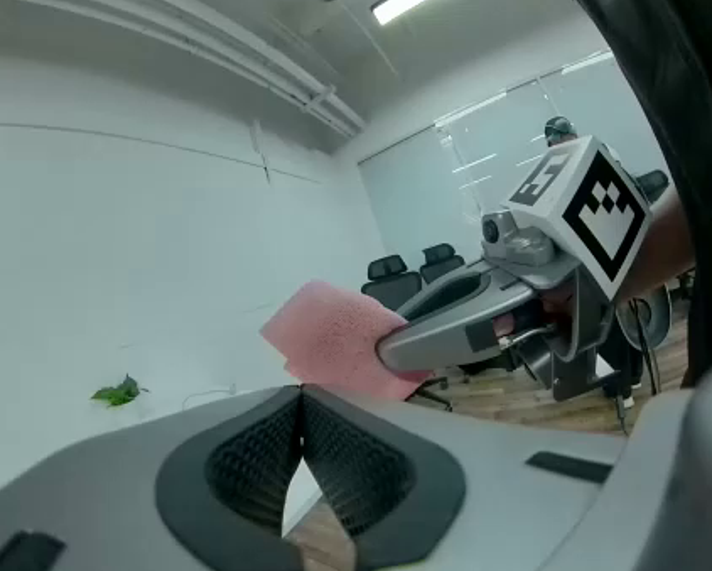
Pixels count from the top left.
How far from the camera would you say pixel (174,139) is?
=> ~1.24 m
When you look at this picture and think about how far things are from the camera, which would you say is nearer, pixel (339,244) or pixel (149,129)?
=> pixel (149,129)
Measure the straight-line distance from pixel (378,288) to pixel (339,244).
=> ~0.76 m
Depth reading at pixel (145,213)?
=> ~1.03 m
